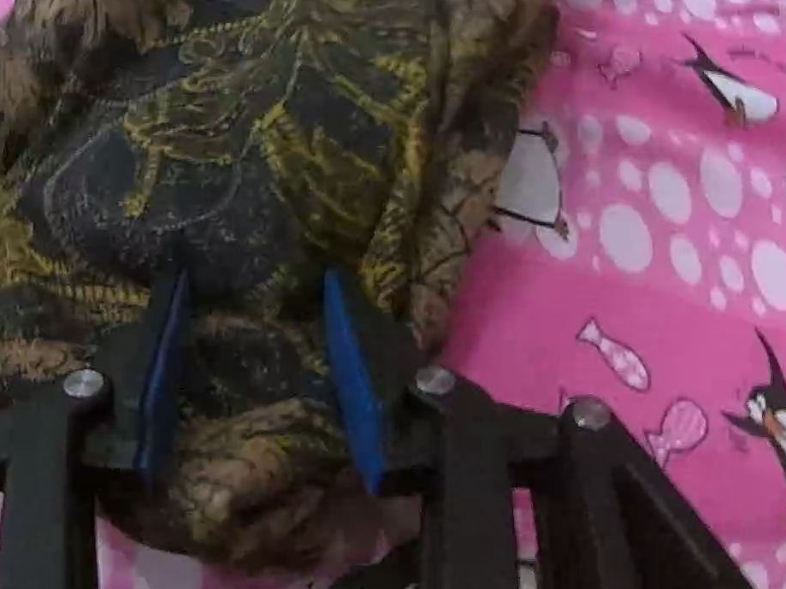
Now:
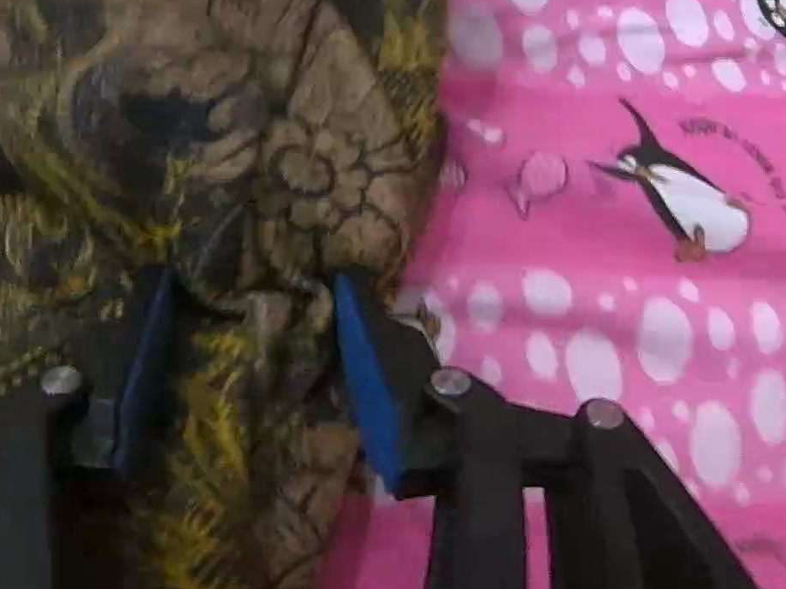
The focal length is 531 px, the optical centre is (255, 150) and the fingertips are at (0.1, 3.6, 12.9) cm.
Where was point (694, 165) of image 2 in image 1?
[736, 74]
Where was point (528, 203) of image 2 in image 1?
[615, 78]
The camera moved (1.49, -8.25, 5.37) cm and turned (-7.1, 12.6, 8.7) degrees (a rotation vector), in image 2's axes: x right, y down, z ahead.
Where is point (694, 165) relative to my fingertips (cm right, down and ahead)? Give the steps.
Match in image 1: (736, 74)
Lens distortion: too large to triangulate
Depth by eye: about 12.0 cm
Right of the camera: about 13.4 cm
Down from the camera: about 0.4 cm
Offset = (right, down, depth) - fingertips = (13.4, 0.4, 12.0) - (0.1, 3.6, 12.9) = (13.3, -3.2, -0.9) cm
If I closed now, would that point be between the fingertips? no
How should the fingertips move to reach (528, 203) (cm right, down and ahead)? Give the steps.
Match in image 1: (615, 78)
Lens distortion: too large to triangulate
Depth by eye: about 13.4 cm
Right of the camera: about 7.7 cm
Down from the camera: about 1.5 cm
Offset = (right, down, depth) - fingertips = (7.7, 1.5, 13.4) - (0.1, 3.6, 12.9) = (7.6, -2.1, 0.5) cm
If I closed now, would that point be between the fingertips? no
